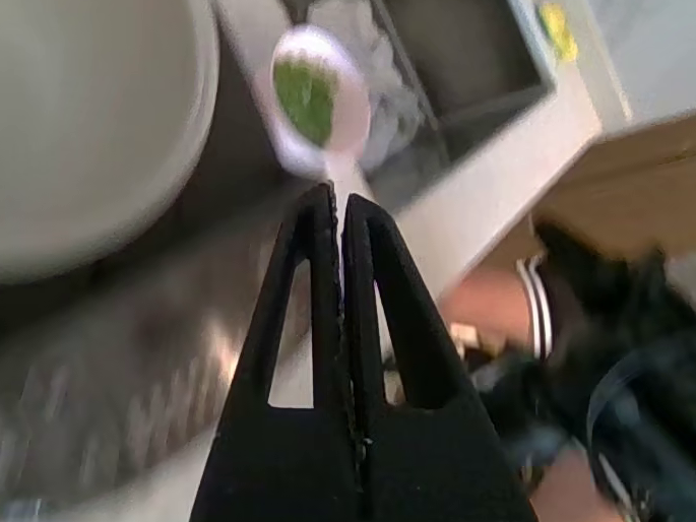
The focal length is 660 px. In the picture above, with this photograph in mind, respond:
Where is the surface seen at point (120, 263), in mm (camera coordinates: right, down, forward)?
(-99, 1, 277)

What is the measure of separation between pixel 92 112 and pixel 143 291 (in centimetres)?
15.7

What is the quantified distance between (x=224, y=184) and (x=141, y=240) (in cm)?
5.6

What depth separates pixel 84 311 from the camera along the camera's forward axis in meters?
0.25

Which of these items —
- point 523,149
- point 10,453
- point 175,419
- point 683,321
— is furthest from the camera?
point 523,149

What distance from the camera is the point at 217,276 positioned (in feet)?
0.97

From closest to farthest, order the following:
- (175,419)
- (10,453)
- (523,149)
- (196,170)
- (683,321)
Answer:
(10,453), (175,419), (196,170), (683,321), (523,149)

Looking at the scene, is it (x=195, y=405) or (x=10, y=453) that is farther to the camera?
(x=195, y=405)

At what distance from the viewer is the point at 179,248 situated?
0.29 m

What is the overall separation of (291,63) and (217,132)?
0.31m

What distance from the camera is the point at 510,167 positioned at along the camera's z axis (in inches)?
35.54

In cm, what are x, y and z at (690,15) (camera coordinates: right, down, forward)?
(50.9, -37.0, 104.6)

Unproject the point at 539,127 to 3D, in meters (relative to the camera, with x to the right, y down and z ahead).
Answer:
(0.268, -0.192, 0.979)

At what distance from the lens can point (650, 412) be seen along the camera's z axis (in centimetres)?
50.0

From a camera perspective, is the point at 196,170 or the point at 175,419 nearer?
the point at 175,419

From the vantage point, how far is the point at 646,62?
1114mm

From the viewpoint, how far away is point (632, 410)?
19.61 inches

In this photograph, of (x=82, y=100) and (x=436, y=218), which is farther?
(x=436, y=218)

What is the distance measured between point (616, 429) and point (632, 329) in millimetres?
81

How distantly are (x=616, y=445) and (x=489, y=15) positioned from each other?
0.67 m

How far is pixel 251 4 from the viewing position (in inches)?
24.83

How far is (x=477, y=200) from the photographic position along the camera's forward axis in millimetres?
833
